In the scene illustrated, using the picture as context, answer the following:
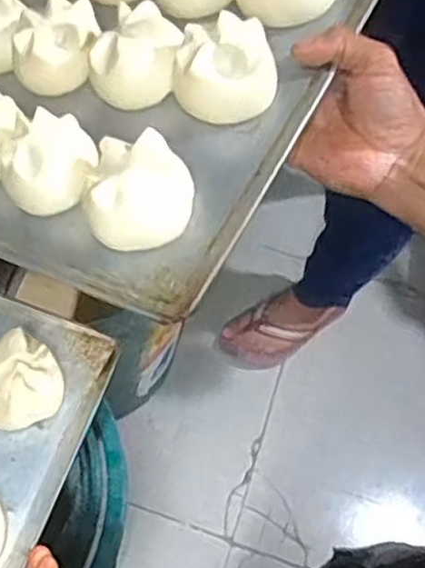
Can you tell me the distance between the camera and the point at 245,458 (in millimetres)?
1347

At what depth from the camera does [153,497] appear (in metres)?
1.278

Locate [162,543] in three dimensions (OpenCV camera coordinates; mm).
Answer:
(-91, 463, 1256)

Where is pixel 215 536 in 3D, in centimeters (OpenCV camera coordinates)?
(0.3, 44.9, 126.7)

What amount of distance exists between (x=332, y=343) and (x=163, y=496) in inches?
17.24

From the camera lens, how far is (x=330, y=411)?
1.388 metres

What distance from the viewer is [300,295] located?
1.410 meters

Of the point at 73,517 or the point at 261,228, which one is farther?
the point at 261,228

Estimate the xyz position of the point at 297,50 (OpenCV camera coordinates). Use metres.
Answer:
(0.052, -0.148, 0.475)

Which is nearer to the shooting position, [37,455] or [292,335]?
[37,455]

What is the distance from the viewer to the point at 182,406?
1369 millimetres

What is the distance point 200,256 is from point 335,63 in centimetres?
15.8

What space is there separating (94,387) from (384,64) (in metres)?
0.293

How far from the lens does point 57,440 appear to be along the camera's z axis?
50.3cm

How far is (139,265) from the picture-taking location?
432mm

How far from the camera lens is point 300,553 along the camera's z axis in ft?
4.172

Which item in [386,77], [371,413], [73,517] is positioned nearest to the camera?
[386,77]

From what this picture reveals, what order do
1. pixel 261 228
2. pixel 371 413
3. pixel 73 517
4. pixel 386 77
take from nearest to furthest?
pixel 386 77 → pixel 73 517 → pixel 371 413 → pixel 261 228

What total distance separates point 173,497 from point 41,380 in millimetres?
869

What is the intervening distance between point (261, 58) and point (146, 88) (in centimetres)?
8.3

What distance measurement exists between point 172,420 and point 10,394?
904 mm

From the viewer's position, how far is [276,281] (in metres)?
1.479

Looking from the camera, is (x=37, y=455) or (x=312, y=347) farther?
(x=312, y=347)
